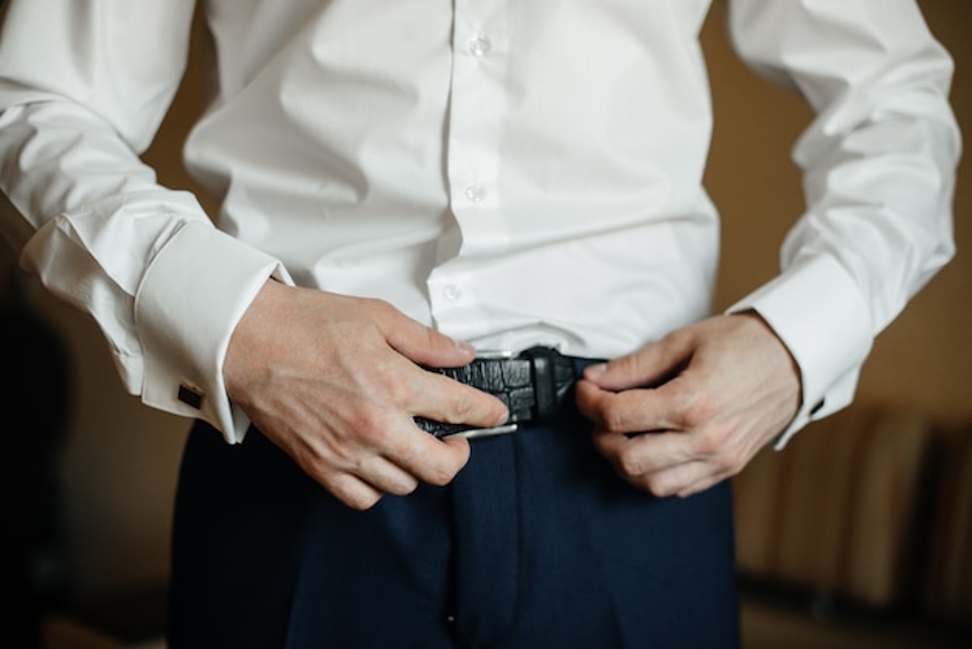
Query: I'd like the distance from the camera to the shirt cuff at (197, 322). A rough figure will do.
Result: It's roughly 88 cm from the lens.
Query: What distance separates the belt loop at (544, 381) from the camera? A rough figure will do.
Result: Its depth is about 94 cm.
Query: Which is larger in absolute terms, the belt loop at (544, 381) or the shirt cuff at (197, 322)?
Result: That would be the shirt cuff.
